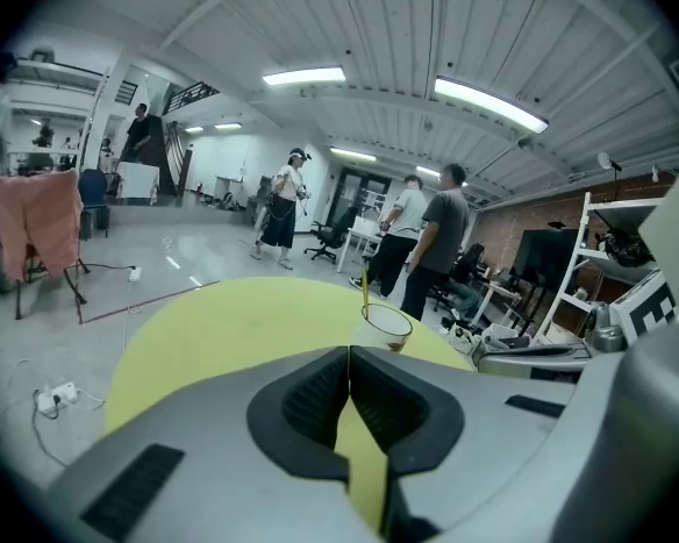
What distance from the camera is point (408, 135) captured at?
10.335 feet

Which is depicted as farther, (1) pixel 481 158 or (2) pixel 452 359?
(1) pixel 481 158

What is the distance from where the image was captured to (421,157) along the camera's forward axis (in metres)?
3.962

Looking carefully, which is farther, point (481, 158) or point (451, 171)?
point (481, 158)

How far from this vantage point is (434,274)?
4.513ft

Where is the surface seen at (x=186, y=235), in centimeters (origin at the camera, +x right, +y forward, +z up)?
(-279.5, 262.4, 61.9)

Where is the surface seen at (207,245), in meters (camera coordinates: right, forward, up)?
(-2.183, 2.532, 0.398)

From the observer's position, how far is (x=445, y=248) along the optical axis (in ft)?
4.223

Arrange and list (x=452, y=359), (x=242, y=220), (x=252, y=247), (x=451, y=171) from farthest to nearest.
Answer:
(x=242, y=220)
(x=252, y=247)
(x=451, y=171)
(x=452, y=359)

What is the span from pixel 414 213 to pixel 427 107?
1801 mm

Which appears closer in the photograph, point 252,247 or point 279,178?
point 279,178

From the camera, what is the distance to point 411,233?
216.1 cm

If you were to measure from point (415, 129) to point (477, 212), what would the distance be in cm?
355.0

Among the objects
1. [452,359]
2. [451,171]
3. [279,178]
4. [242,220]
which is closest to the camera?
[452,359]

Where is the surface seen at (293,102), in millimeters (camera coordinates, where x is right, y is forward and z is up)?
(-1083, 2939, 3765)

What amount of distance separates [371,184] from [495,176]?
3449mm

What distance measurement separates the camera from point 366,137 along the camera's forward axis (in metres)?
3.958

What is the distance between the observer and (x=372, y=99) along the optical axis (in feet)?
6.826

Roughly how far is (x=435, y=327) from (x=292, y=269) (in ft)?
7.648

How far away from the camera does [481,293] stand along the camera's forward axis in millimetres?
3409

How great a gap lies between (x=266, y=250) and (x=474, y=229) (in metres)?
5.958

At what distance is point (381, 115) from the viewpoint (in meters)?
2.715

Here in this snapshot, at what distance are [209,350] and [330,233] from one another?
122.26 inches
